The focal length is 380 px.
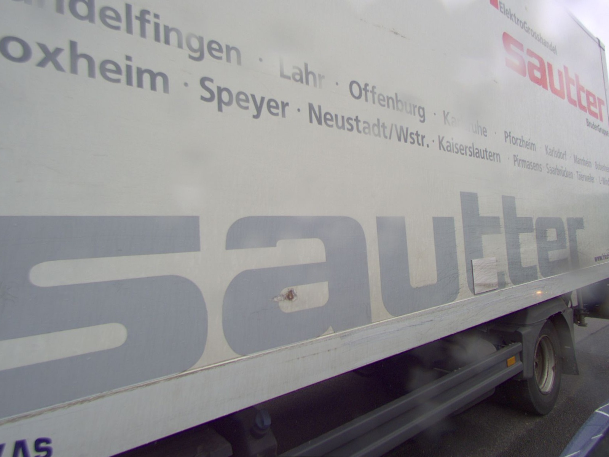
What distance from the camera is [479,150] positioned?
2.33m

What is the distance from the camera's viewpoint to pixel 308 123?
1808 mm

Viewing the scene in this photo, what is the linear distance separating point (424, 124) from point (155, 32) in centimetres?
117

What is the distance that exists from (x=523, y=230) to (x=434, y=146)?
1353 millimetres

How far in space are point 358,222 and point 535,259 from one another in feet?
5.29

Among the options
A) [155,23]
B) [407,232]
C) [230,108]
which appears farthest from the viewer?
[407,232]

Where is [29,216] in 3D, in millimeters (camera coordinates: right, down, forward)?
(-781, -32, 1074)

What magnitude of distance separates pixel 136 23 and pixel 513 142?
2.59 m

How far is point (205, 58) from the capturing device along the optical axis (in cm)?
127

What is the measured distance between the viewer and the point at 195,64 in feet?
4.08

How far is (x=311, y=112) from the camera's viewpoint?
5.17ft

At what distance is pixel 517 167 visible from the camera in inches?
107

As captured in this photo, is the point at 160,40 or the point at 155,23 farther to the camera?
the point at 160,40

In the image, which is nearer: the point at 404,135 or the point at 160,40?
the point at 160,40

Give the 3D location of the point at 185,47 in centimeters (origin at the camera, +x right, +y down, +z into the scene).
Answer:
(-37, -55, 118)

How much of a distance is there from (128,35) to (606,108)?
203 inches

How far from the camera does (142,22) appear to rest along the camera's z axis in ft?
3.31

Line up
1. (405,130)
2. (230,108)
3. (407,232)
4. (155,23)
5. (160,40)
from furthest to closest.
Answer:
(407,232)
(405,130)
(230,108)
(160,40)
(155,23)

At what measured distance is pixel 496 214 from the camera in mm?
2479

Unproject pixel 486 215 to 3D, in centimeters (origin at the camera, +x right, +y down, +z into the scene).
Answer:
(118, -8, 243)

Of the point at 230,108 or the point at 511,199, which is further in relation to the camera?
the point at 511,199

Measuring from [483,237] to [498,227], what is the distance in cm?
19

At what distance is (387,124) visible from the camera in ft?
5.58
